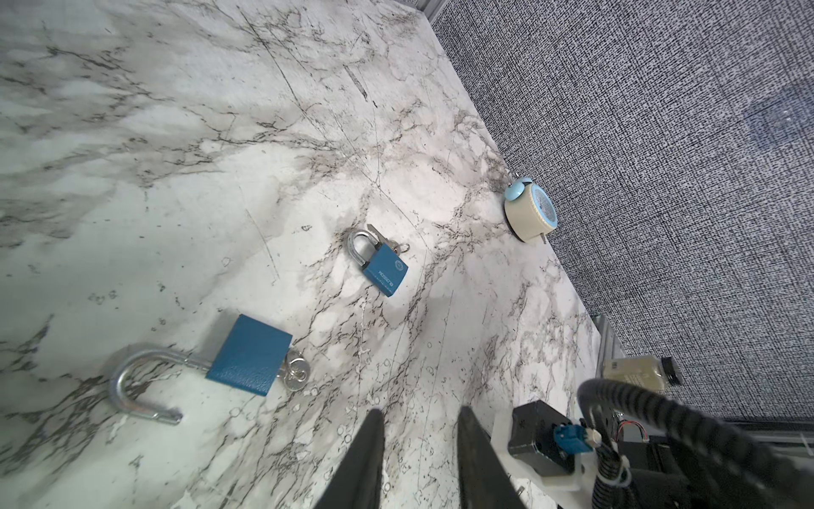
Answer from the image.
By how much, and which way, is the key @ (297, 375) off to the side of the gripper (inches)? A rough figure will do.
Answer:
left by 3 inches
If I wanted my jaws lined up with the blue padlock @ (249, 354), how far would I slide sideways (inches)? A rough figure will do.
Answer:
left by 4 inches
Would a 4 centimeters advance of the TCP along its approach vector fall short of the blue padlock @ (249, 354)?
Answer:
yep
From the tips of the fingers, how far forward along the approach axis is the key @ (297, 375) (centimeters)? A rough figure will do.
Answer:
8 centimeters
